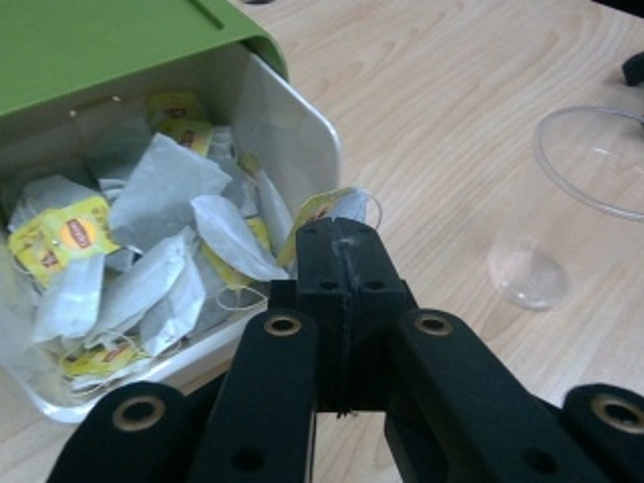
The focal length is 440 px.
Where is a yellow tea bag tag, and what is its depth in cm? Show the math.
Location: (65, 236)
Opposite edges: (21, 261), (108, 215)
Size in the image = √((108 − 21)² + (261 − 215)²) = 98 px
Physical size ≈ 4.3 cm
Distance = focal length × physical size / size in the image = 440 × 4.3 / 98 = 19.3 cm
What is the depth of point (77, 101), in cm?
22.6
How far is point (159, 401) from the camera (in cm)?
6.0
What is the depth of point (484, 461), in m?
0.05
